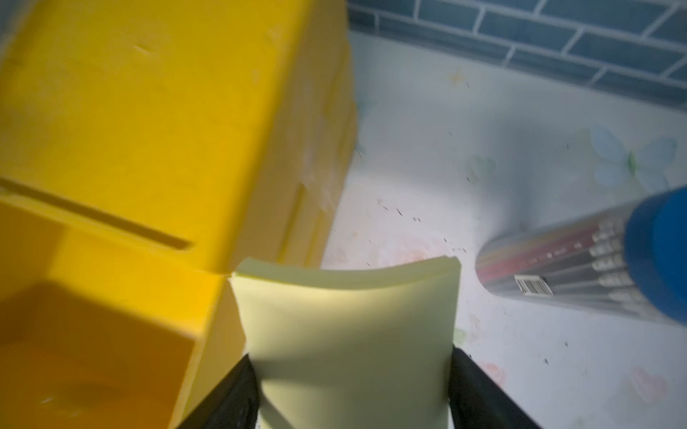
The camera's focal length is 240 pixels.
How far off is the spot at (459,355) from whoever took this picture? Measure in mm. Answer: 86 mm
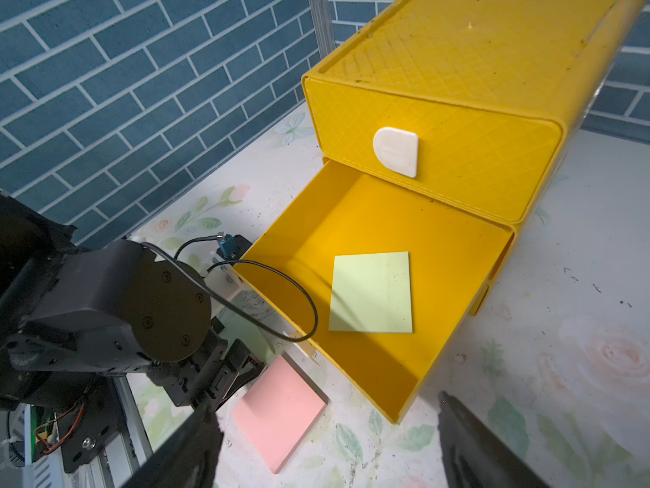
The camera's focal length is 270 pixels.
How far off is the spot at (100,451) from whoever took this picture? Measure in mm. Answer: 319 mm
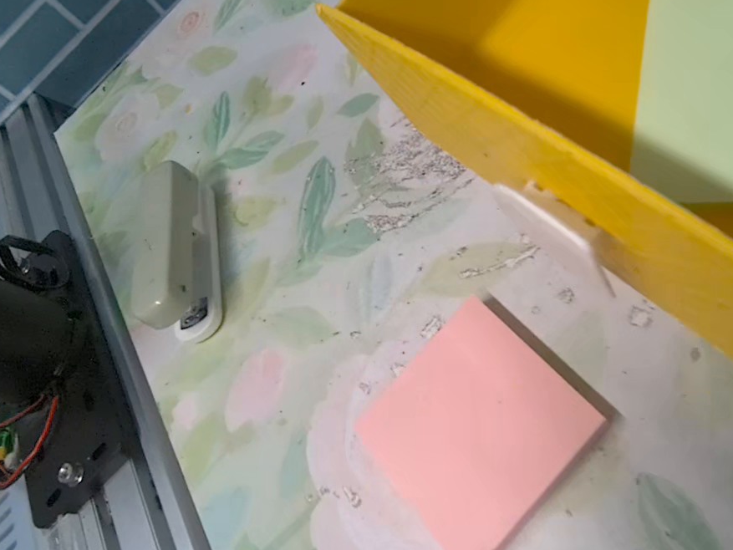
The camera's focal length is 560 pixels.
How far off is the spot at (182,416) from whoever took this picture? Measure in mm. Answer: 323 mm
